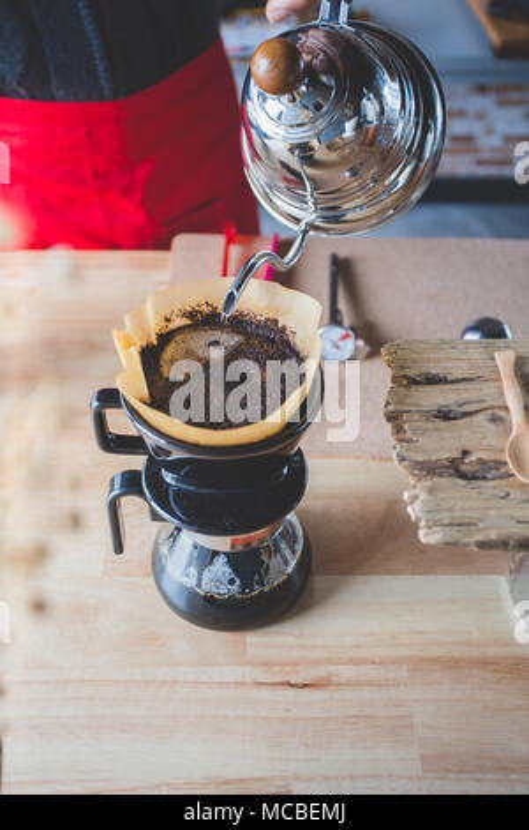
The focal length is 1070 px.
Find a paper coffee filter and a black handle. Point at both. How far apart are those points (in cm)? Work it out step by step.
Paper coffee filter: at (186, 313), depth ≈ 73.7 cm
Black handle: at (115, 504), depth ≈ 72.6 cm
Difference in the image plane ≈ 13.9 cm
Depth difference = 73.7 - 72.6 = 1.1 cm
Straight-line distance = √(difference in the image plane² + depth difference²) = √(13.9² + 1.1²) = 13.9 cm
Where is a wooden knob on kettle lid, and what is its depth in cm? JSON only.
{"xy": [277, 66], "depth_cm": 62.0}
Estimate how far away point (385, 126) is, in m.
0.695
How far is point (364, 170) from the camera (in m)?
0.709
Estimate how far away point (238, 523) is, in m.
0.700
